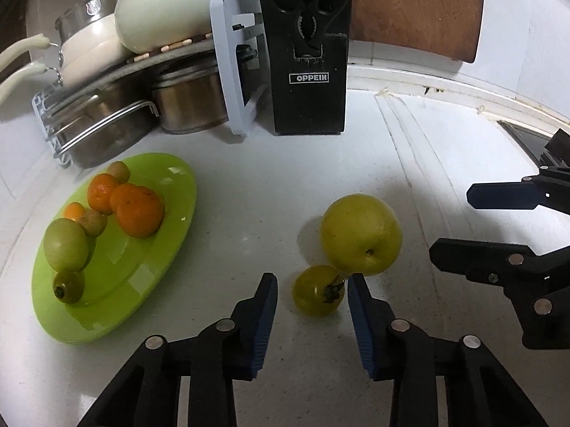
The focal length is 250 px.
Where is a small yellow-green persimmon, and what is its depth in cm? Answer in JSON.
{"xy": [318, 295], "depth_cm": 12.3}
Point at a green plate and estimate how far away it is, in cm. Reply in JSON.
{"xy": [164, 266], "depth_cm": 13.7}
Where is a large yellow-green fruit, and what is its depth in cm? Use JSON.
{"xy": [361, 234], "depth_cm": 12.8}
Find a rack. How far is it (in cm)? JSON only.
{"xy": [232, 67], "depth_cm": 19.4}
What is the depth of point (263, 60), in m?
0.314
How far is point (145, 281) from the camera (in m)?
0.131
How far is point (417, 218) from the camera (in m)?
0.188
